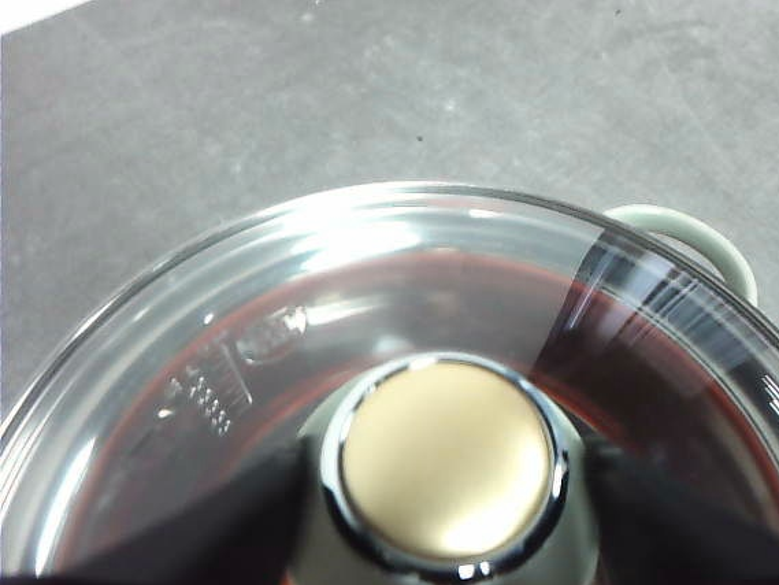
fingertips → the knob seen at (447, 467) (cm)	1.7
